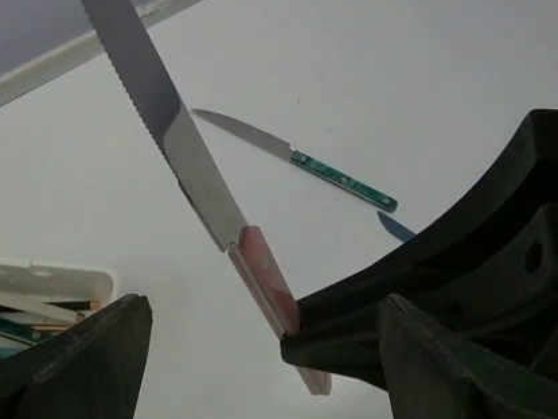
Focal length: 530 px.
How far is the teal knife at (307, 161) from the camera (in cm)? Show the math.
Actual size ≈ 22.5 cm
Edge pixels: (202, 109), (395, 206)
Size in pixels = √((395 − 202)² + (206 − 109)²) = 216 px
Distance from the camera = focal length × actual size ÷ size in pixels = 530 × 22.5 ÷ 216 = 55.2 cm
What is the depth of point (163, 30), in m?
0.607
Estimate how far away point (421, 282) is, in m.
0.165
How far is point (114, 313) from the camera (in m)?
0.121
